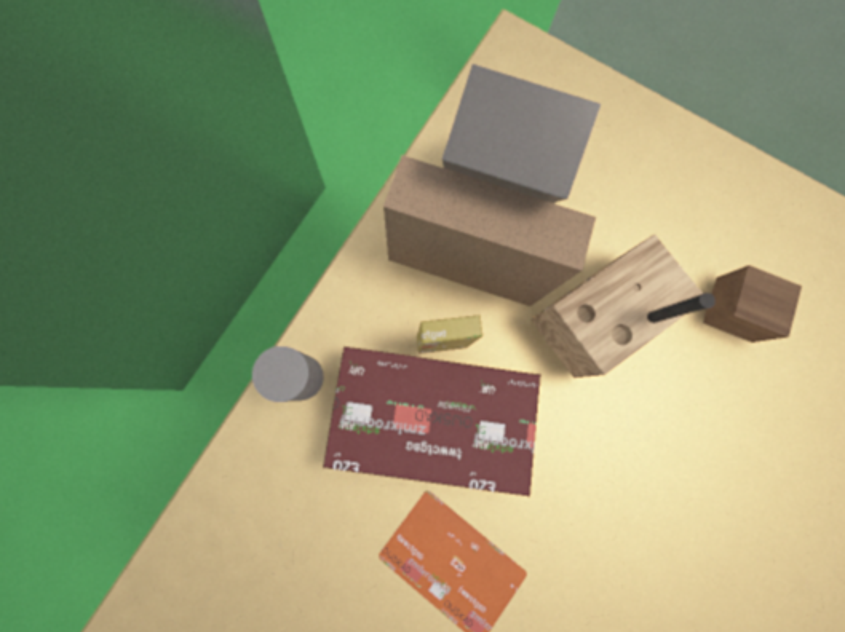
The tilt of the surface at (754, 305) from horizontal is 0 deg.
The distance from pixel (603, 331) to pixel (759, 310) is 11.9 cm.
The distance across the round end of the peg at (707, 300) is 0.8 cm.
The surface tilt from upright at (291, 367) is 90 deg.
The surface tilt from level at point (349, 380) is 0 deg.
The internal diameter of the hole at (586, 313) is 1.2 cm.
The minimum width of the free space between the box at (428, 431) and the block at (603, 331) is 2.6 cm.
